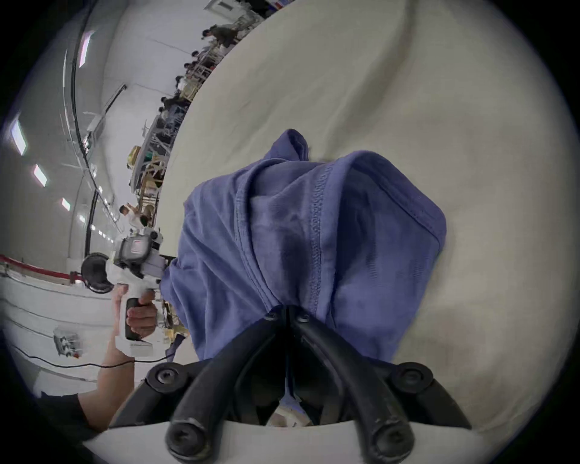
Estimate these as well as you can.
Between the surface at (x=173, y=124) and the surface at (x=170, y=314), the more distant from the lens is the surface at (x=173, y=124).
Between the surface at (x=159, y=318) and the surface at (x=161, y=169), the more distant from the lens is the surface at (x=161, y=169).
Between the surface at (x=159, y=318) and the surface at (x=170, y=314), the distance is 1.0 feet.
